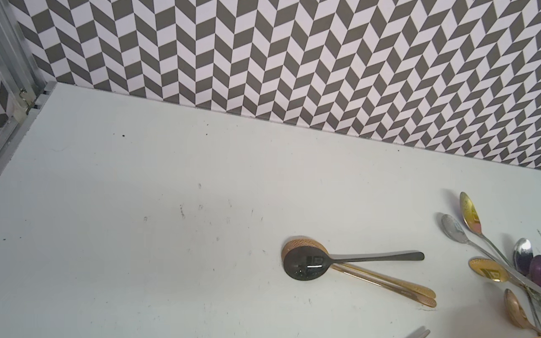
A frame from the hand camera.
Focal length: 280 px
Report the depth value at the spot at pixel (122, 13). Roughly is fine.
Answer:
That's 38 cm.
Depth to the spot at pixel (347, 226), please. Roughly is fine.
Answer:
Estimated at 40 cm.
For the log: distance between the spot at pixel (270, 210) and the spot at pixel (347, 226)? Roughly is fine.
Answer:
11 cm
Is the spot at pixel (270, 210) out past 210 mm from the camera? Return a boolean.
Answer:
true
